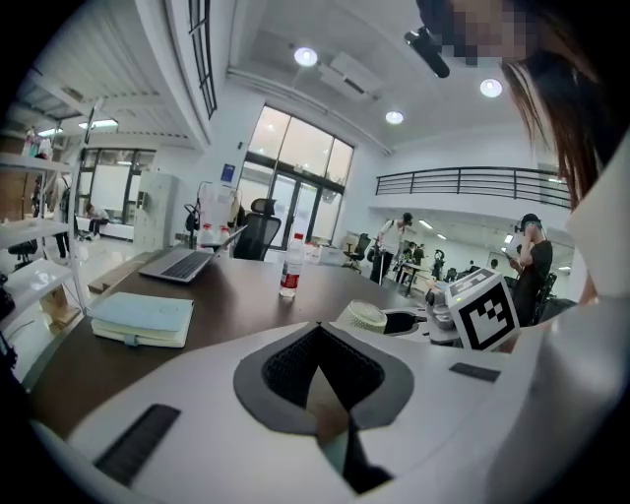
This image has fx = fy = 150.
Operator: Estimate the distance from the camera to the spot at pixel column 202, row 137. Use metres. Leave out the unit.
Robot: 2.27
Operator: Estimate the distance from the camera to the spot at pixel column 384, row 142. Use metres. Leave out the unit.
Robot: 4.66
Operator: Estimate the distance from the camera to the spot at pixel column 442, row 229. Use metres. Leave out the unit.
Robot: 4.57
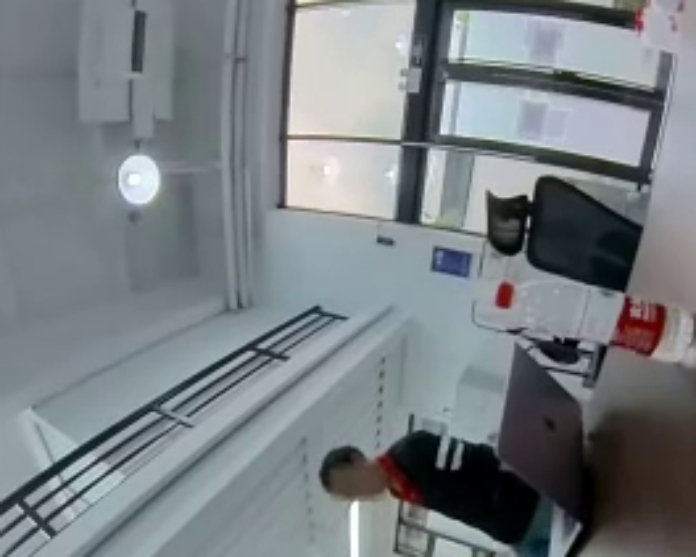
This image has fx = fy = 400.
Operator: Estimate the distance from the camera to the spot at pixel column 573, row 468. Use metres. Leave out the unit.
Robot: 0.53
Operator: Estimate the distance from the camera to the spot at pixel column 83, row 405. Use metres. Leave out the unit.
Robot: 3.35
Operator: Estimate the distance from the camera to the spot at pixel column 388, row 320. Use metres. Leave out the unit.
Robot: 4.40
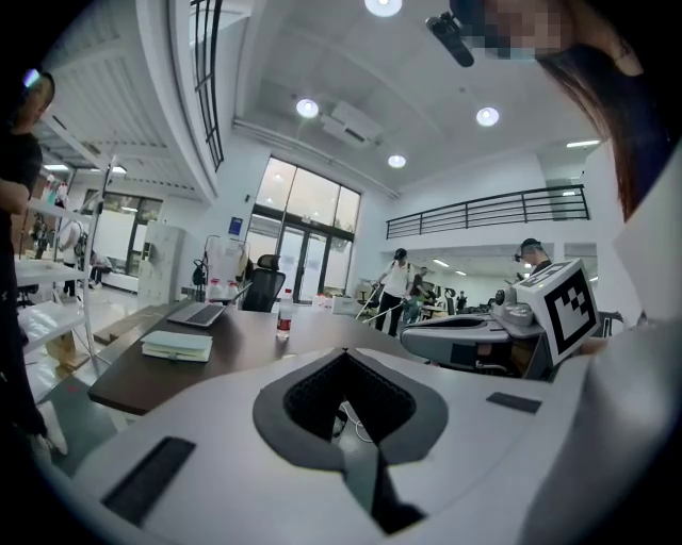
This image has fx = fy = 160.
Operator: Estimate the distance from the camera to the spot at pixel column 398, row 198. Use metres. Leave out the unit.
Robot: 5.95
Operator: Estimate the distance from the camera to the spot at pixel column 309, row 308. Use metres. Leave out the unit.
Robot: 4.40
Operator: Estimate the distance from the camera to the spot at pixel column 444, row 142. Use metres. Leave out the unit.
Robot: 3.41
